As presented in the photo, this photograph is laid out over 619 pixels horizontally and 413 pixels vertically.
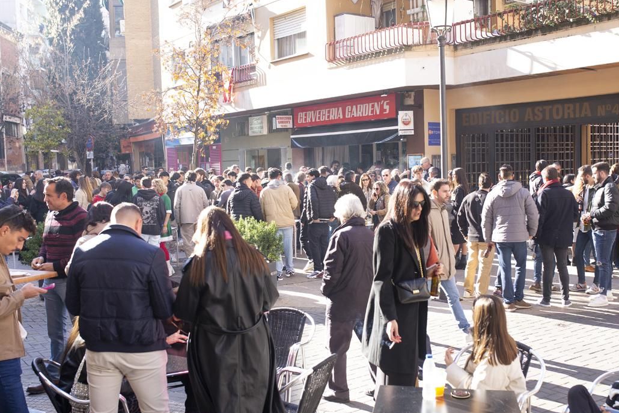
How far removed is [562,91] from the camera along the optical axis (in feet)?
51.2

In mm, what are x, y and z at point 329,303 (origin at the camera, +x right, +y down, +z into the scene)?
(179, 892, 5888)

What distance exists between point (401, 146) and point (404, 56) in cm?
315

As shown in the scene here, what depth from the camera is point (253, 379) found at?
3770 mm

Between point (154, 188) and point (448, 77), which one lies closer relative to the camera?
point (154, 188)

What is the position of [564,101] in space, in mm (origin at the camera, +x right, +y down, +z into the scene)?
(6242, -2573, 15636)

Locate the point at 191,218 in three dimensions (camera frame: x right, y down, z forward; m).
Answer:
(-2.28, 0.23, 12.46)

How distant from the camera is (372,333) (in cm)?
481

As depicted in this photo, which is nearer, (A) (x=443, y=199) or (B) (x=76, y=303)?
(B) (x=76, y=303)

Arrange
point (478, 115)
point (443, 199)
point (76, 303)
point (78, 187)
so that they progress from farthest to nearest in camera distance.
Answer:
1. point (478, 115)
2. point (78, 187)
3. point (443, 199)
4. point (76, 303)

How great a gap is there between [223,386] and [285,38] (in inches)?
751

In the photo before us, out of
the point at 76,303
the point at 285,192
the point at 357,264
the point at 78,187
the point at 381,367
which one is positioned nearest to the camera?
the point at 76,303

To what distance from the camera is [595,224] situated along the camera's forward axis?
30.5ft

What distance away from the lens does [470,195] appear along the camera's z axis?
9.68m

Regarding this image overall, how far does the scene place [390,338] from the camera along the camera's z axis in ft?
15.0

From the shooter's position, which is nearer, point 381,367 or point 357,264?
point 381,367

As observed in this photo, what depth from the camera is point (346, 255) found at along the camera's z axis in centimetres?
568

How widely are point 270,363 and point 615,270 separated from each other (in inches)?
387

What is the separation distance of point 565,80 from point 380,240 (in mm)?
12669

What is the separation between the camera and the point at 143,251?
12.7ft

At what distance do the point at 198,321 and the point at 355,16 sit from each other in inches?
663

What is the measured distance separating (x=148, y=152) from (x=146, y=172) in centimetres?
1705

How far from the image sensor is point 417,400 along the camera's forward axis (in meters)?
3.80
